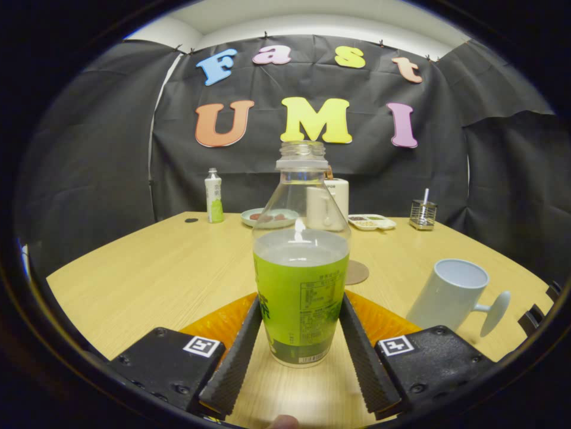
the tray @ (372, 221) depth estimate (mm): 600
camera range to point (371, 286) (mm): 259
the plate @ (268, 217) distance from viewpoint (mm): 112
the tray @ (372, 221) → point (232, 151) length (mm): 690
